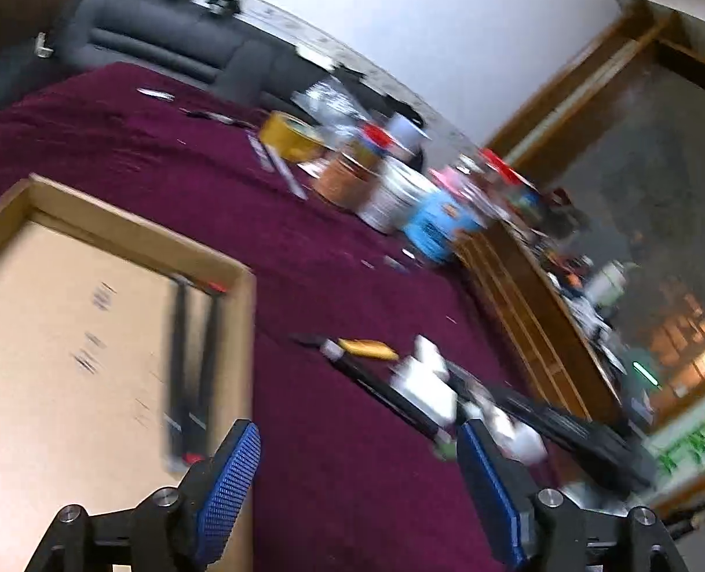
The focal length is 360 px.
Comparing the spot at pixel (x=494, y=238) and the spot at pixel (x=50, y=372), the smaller distance from the camera belongs to the spot at pixel (x=50, y=372).
Comparing the spot at pixel (x=598, y=295) and the spot at pixel (x=191, y=565), the smaller distance from the camera belongs to the spot at pixel (x=191, y=565).
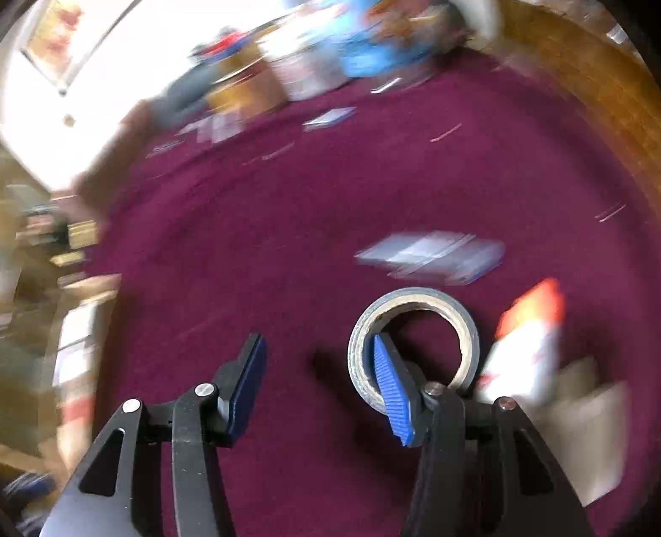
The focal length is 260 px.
Comparing the spot at pixel (x=356, y=331) and the spot at pixel (x=505, y=108), the smaller distance from the camera belongs to the spot at pixel (x=356, y=331).
Comparing the spot at pixel (x=470, y=303) and the spot at pixel (x=302, y=154), the smaller distance from the camera belongs to the spot at pixel (x=470, y=303).
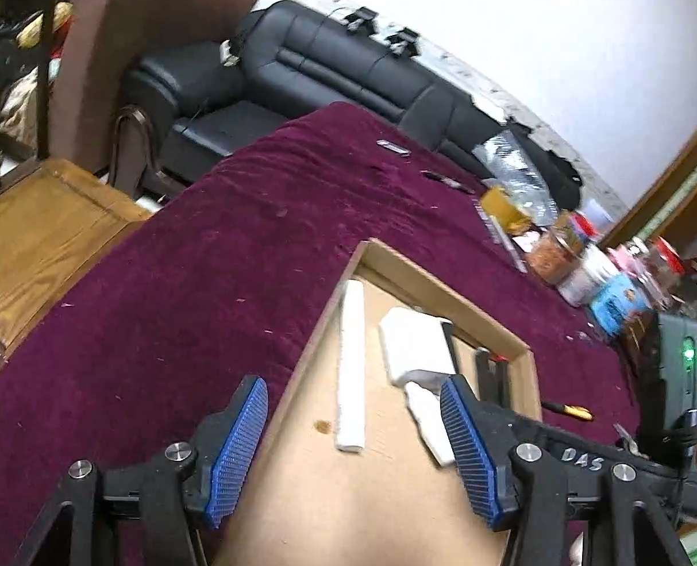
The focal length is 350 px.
Comparing the spot at pixel (x=302, y=178) and the spot at pixel (x=395, y=184), the smaller distance from the camera belongs to the spot at pixel (x=302, y=178).
Comparing the spot at pixel (x=533, y=318) and the spot at pixel (x=512, y=473), the smaller distance from the camera belongs to the spot at pixel (x=512, y=473).
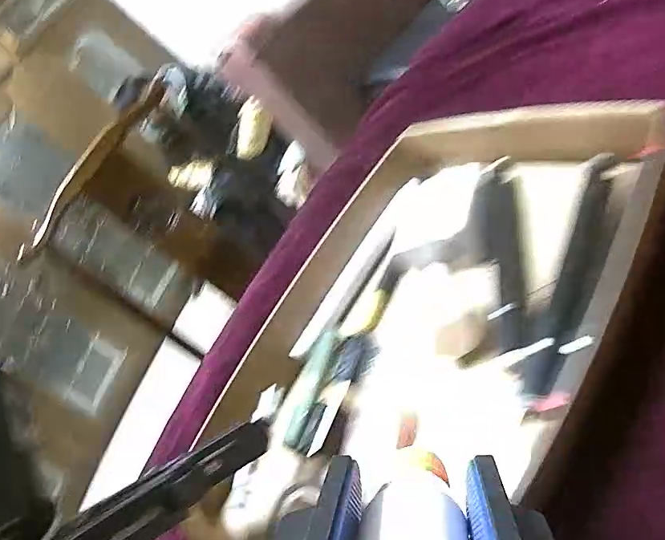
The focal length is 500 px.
Comparing the spot at pixel (x=42, y=276) and the spot at pixel (x=425, y=58), the smaller distance from the camera belongs to the spot at pixel (x=425, y=58).
Comparing the spot at pixel (x=565, y=353) and the spot at pixel (x=475, y=340), the smaller distance from the camera belongs to the spot at pixel (x=565, y=353).
